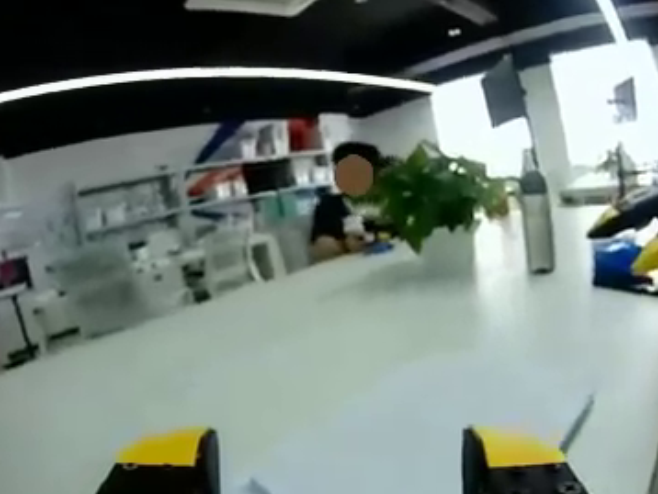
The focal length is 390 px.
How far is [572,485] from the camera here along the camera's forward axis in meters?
0.064

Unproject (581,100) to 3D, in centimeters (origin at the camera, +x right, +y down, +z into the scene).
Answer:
(335.2, -202.8, 414.4)

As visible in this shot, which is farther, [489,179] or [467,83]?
[467,83]

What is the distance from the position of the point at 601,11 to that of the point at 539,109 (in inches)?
71.04

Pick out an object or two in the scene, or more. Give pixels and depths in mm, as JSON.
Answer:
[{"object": "tall bottle", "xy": [535, 215], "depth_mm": 795}, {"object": "potted plant", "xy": [438, 197], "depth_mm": 878}, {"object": "white table", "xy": [190, 390], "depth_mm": 569}]

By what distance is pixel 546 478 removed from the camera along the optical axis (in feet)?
0.226

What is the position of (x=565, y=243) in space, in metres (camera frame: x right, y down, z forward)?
(0.724, -0.021, 1.040)

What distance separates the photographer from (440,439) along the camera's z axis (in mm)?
337

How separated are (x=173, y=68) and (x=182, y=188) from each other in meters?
1.974

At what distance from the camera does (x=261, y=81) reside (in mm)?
5207

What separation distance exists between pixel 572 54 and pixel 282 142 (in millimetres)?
4634

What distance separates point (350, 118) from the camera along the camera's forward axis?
7.032 m

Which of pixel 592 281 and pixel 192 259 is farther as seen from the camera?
pixel 192 259

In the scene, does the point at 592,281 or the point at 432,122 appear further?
the point at 432,122

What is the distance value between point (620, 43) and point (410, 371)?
18.510 feet

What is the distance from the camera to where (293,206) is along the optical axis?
4514 millimetres

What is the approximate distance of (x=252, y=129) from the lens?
592.4cm

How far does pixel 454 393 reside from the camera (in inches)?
16.42
